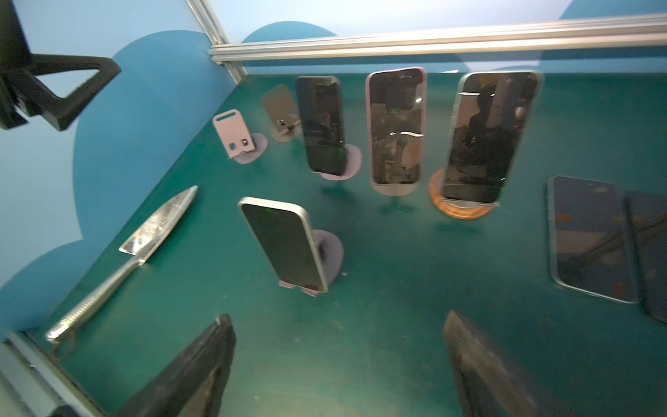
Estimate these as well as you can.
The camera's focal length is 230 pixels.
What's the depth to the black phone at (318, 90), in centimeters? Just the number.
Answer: 32.8
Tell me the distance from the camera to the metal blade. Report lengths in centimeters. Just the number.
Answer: 43.1
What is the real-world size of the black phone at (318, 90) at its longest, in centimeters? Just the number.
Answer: 14.0
